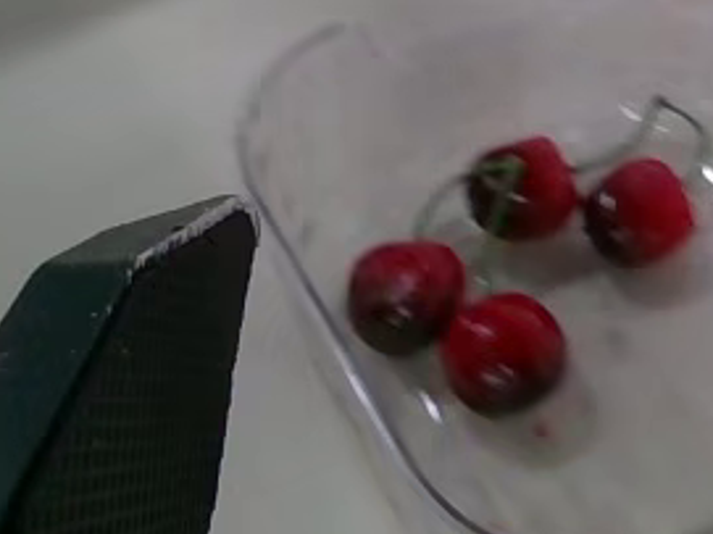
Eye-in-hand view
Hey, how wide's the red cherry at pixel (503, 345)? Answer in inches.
1.2 in.

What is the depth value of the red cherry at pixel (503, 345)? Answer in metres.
0.247 m.

